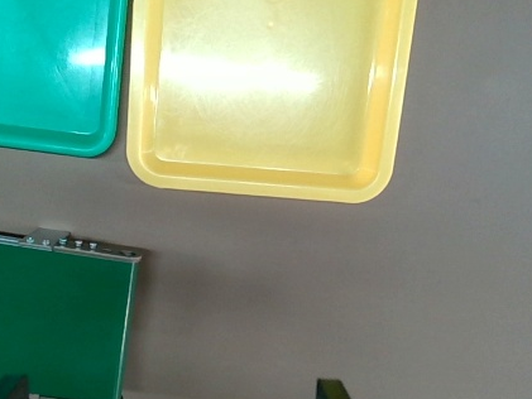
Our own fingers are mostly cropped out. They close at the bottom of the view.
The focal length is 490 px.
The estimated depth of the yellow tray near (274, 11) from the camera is 48 cm.
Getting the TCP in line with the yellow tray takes 8 cm to the right and 22 cm up.
